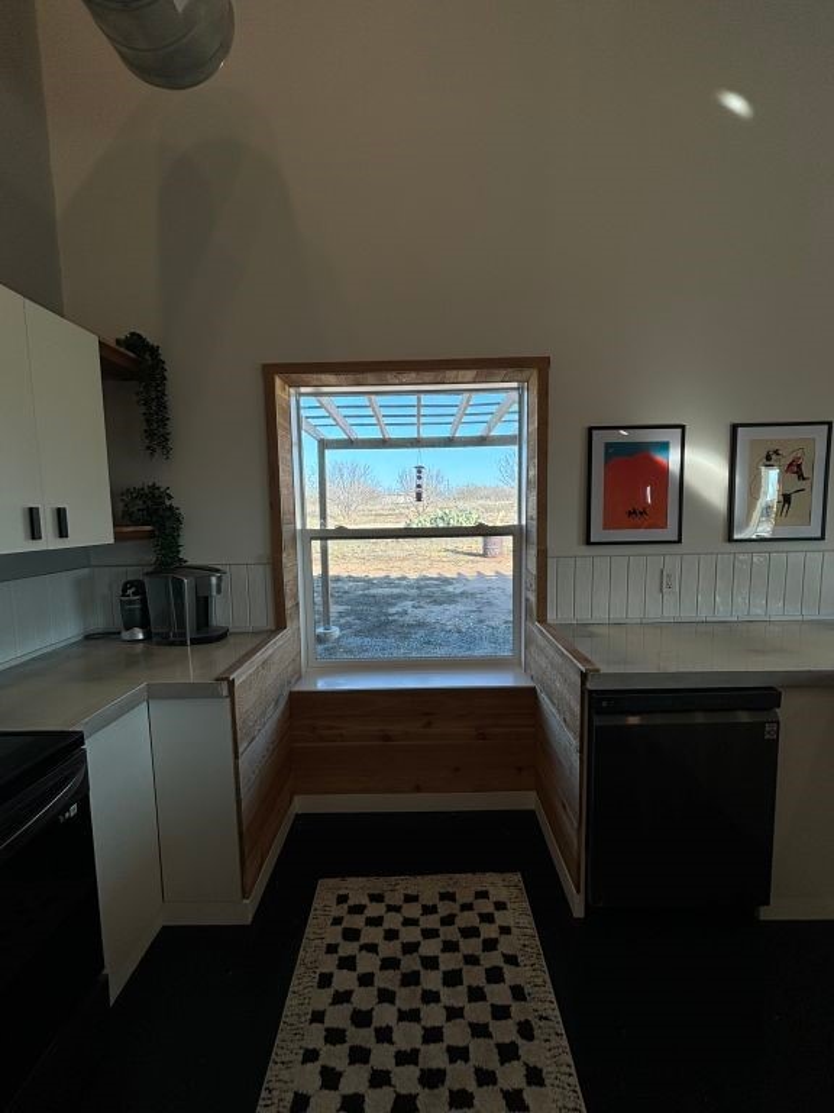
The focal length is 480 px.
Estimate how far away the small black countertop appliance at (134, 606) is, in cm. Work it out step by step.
Opposite edges: (132, 579), (135, 641)
Physical span ≈ 28.6 cm
Span in pixels = √((135 - 132)² + (641 - 579)²) = 62 px
Depth = focal length · physical span / span in pixels = 480 · 28.6 / 62 = 221.4 cm
